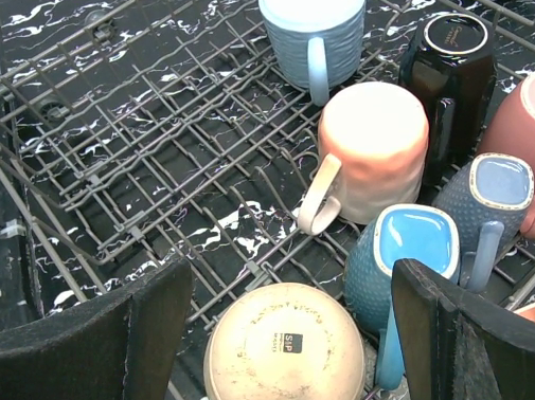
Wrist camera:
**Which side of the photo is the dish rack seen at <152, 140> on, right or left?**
left

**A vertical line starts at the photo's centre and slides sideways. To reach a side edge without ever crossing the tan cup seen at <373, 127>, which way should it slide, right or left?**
left

